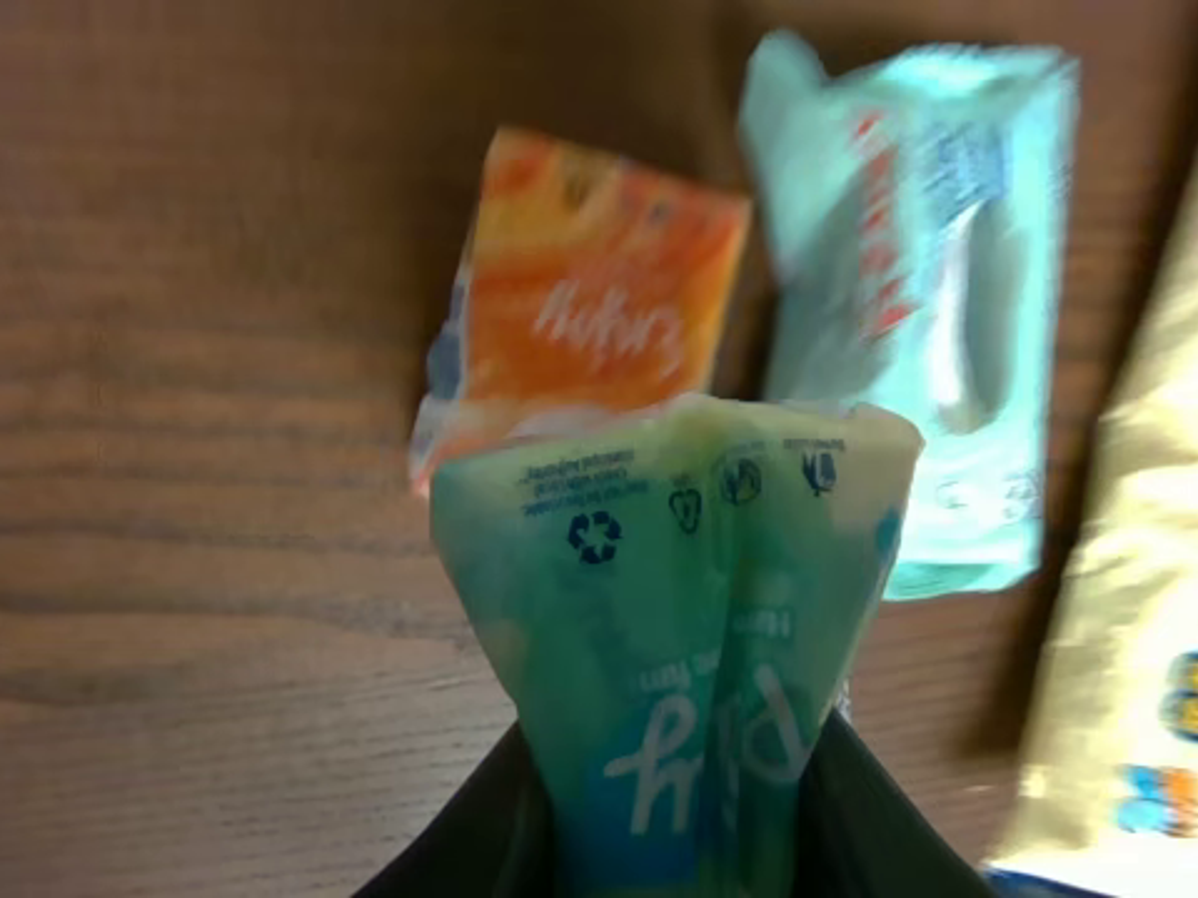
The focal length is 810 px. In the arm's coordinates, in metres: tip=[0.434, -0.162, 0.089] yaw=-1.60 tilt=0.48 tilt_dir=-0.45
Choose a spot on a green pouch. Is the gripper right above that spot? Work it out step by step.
Green pouch: at (672, 599)
Going straight down, the gripper lands at: (657, 737)
Offset right in the picture ~ -0.004 m
Offset up in the picture ~ 0.022 m
Picture right, in the arm's axes = (cos(yaw), sin(yaw)) = (cos(-1.60), sin(-1.60)) = (-0.029, -1.000)
Picture up, in the arm's axes = (-sin(yaw), cos(yaw)) = (1.000, -0.029)
Move = offset right * picture right + offset up * picture up = -0.004 * (-0.029, -1.000) + 0.022 * (1.000, -0.029) = (0.022, 0.003) m
New position = tip + move = (0.434, -0.162) + (0.022, 0.003) = (0.456, -0.159) m
Distance to move = sqrt(0.022**2 + 0.003**2) = 0.022 m
Lined up (within 0.02 m)? 0.022 >= 0.02, so no
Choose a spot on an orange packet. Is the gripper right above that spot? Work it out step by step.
Orange packet: at (592, 315)
Going straight down, the gripper lands at: (657, 737)
Offset right in the picture ~ -0.001 m
Offset up in the picture ~ 0.058 m
Picture right, in the arm's axes = (cos(yaw), sin(yaw)) = (cos(-1.60), sin(-1.60)) = (-0.029, -1.000)
Picture up, in the arm's axes = (-sin(yaw), cos(yaw)) = (1.000, -0.029)
Move = offset right * picture right + offset up * picture up = -0.001 * (-0.029, -1.000) + 0.058 * (1.000, -0.029) = (0.058, -0.001) m
New position = tip + move = (0.434, -0.162) + (0.058, -0.001) = (0.492, -0.163) m
Distance to move = sqrt(0.058**2 + (-0.001)**2) = 0.058 m
Lined up (within 0.02 m)? 0.058 >= 0.02, so no
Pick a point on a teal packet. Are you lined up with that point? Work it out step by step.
Teal packet: at (934, 275)
Going straight down, the gripper lands at: (657, 737)
Offset right in the picture ~ 0.062 m
Offset up in the picture ~ 0.067 m
Picture right, in the arm's axes = (cos(yaw), sin(yaw)) = (cos(-1.60), sin(-1.60)) = (-0.029, -1.000)
Picture up, in the arm's axes = (-sin(yaw), cos(yaw)) = (1.000, -0.029)
Move = offset right * picture right + offset up * picture up = 0.062 * (-0.029, -1.000) + 0.067 * (1.000, -0.029) = (0.065, -0.064) m
New position = tip + move = (0.434, -0.162) + (0.065, -0.064) = (0.499, -0.226) m
Distance to move = sqrt(0.065**2 + (-0.064)**2) = 0.091 m
Lined up (within 0.02 m)? 0.091 >= 0.02, so no
